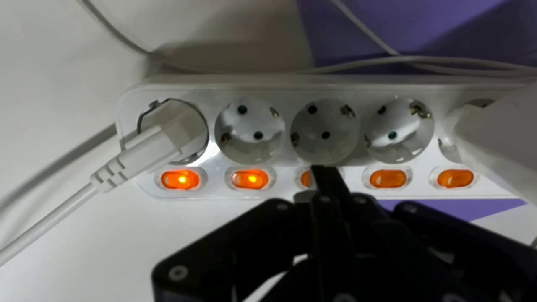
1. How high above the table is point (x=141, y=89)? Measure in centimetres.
4.0
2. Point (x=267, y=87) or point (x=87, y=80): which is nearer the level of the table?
point (x=87, y=80)
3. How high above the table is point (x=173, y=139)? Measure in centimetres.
5.8
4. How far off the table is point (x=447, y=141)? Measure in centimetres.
4.1
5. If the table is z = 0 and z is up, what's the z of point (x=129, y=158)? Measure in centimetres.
6.1
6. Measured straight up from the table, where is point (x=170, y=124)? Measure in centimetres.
5.4
